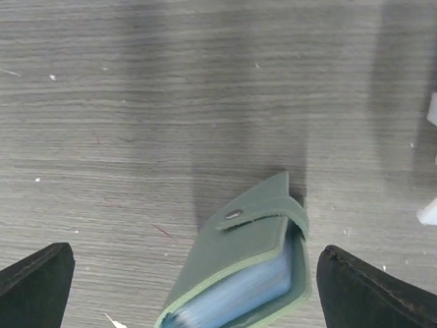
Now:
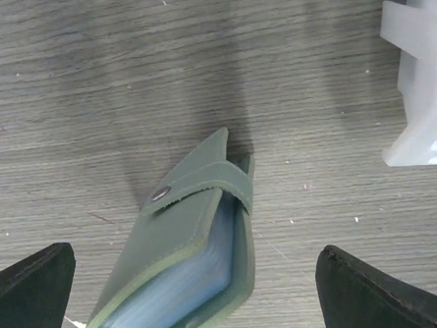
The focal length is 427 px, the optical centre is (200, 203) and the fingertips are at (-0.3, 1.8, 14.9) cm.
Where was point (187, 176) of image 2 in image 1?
[256, 203]
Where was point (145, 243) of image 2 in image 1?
[219, 249]
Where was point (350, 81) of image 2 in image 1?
[396, 150]
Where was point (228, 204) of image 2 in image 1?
[290, 232]
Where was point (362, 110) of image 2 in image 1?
[403, 175]
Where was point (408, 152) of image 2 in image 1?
out of view
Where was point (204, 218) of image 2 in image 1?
[278, 235]
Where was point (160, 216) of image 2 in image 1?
[233, 232]
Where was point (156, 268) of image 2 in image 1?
[237, 266]
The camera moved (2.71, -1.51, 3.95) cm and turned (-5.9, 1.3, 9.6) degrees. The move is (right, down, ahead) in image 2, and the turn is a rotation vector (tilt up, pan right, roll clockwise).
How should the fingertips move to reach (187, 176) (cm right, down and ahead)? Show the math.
In image 1: (256, 203)
Lens distortion: small
Corrected for the turn = (256, 203) rotated by (5.9, -1.3, -9.6) degrees = (242, 151)
Shift in x = 242 − 187 = 55 px
Pixels from centre = 242 − 200 = 42 px
Depth = (focal length × move right − pixels from centre × move ahead) ÷ shift = (427 × 2.71 − 42 × 3.95) ÷ 55 = (1157.17 − 165.9) ÷ 55 = 991.27 ÷ 55 = 18.0 cm
Right of the camera = (x − centre x) × depth ÷ focal length = (187 − 200) × 18.0 ÷ 427 = -0.5 cm
Down from the camera = (y − centre y) × depth ÷ focal length = (176 − 203) × 18.0 ÷ 427 = -1.1 cm
Offset = (right, down, depth) − fingertips = (-0.5, -1.1, 18.0) − (-0.3, 1.8, 14.9) = (-0.2, -2.9, 3.1) cm
Between the fingers? no
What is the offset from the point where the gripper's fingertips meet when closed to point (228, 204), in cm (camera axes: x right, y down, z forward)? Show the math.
In image 1: (290, 232)
Lens distortion: small
Corrected for the turn = (290, 232) rotated by (5.9, -1.3, -9.6) degrees = (280, 174)
Shift in x = 280 − 228 = 52 px
Pixels from centre = 280 − 200 = 80 px
Depth = (focal length × move right − pixels from centre × move ahead) ÷ shift = (427 × 2.71 − 80 × 3.95) ÷ 52 = (1157.17 − 316) ÷ 52 = 841.17 ÷ 52 = 16.2 cm
Right of the camera = (x − centre x) × depth ÷ focal length = (228 − 200) × 16.2 ÷ 427 = 1.1 cm
Down from the camera = (y − centre y) × depth ÷ focal length = (204 − 203) × 16.2 ÷ 427 = 0.0 cm
Offset = (right, down, depth) − fingertips = (1.1, 0.0, 16.2) − (-0.3, 1.8, 14.9) = (1.4, -1.8, 1.3) cm
Between the fingers? no
